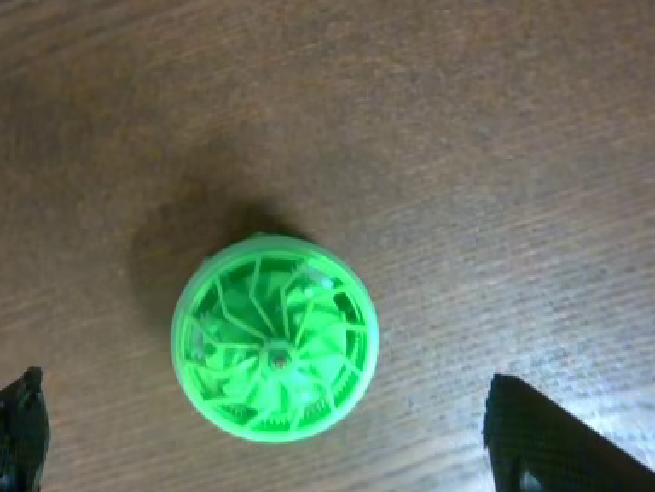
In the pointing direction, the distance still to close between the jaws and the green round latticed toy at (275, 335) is 4 centimetres.
